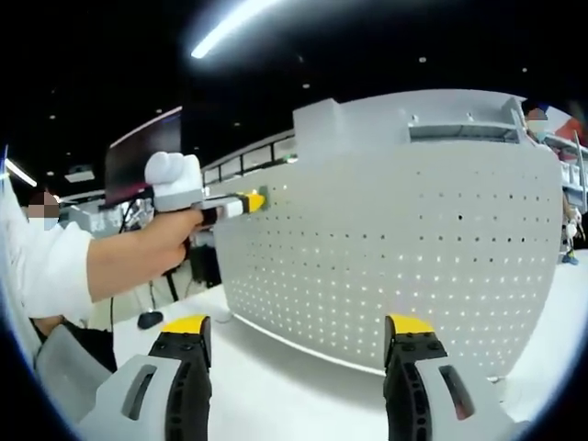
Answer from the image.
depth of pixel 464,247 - 167 mm
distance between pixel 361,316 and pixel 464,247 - 181 mm
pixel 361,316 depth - 266 mm
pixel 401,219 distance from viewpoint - 214 mm
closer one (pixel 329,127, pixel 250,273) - Pixel 250,273
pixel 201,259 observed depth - 2423 mm
